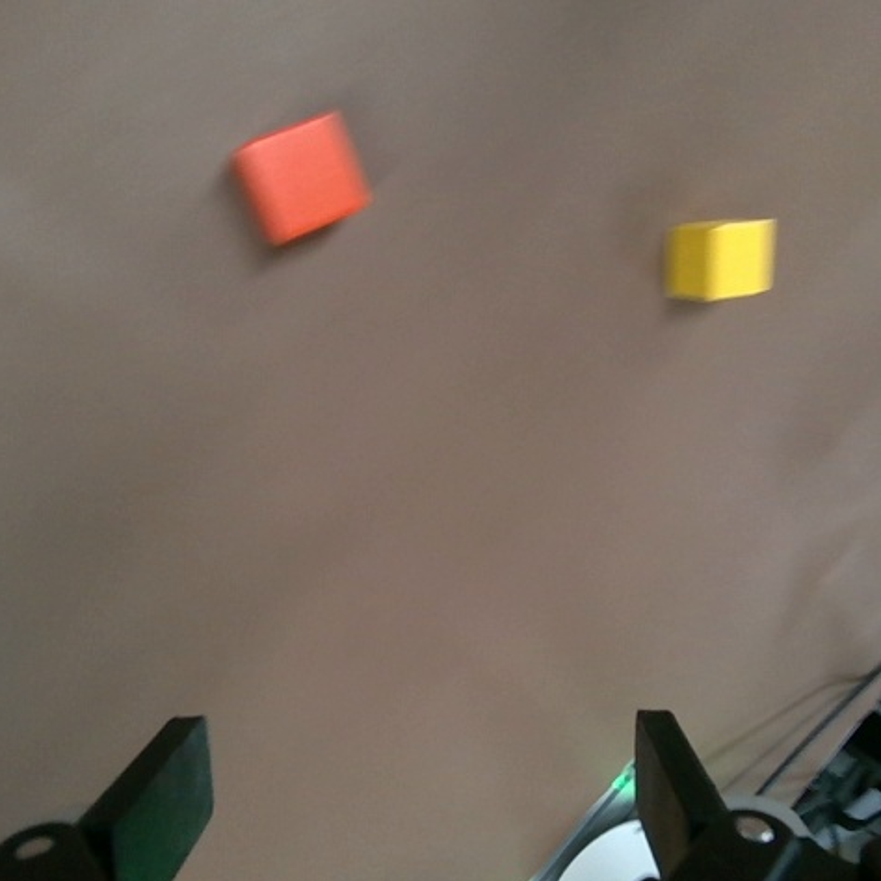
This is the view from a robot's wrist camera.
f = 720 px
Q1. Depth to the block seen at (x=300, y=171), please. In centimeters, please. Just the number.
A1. 37.3

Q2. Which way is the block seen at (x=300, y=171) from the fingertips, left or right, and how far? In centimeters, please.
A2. 8.0 left

